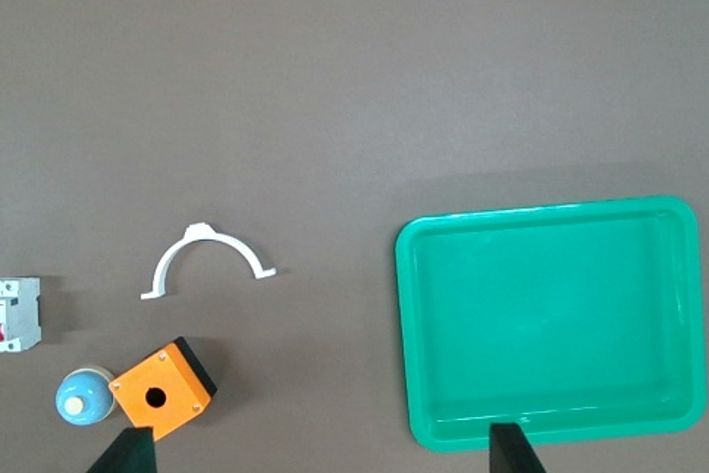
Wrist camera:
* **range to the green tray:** 647 mm
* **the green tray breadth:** 332 mm
